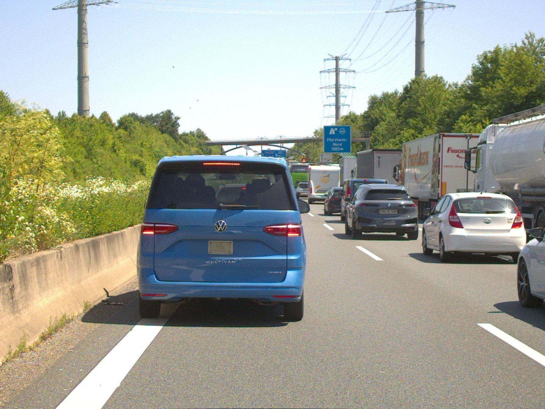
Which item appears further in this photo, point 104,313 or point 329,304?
point 329,304

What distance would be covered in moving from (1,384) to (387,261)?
16.6 m

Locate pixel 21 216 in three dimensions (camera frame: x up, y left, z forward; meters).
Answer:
(-0.12, 2.31, 10.71)

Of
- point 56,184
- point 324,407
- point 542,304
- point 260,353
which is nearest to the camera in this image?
point 324,407

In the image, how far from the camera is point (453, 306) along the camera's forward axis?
50.5ft

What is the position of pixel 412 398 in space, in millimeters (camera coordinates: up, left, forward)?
(-1411, -1022, 8561)

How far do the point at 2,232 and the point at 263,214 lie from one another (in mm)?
3211

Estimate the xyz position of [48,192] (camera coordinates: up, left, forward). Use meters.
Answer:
(0.14, 2.63, 13.66)

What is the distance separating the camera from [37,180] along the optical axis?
543 inches

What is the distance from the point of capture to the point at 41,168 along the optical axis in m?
13.7

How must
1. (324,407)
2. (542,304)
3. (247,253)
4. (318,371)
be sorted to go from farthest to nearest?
(542,304), (247,253), (318,371), (324,407)

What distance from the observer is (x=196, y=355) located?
1063 cm

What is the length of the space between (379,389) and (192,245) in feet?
13.6

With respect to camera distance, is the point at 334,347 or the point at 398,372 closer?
the point at 398,372

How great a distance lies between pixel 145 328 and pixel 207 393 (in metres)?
3.84

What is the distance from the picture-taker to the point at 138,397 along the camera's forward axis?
8.46 metres

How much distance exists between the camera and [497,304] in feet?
51.8

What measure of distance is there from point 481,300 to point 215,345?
611cm

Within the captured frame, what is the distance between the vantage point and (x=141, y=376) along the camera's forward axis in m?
9.30

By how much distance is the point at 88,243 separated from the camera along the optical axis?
48.6 feet

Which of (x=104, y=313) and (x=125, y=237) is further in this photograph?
(x=125, y=237)

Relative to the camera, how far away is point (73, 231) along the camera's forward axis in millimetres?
13525

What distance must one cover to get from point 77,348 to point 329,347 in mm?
2402
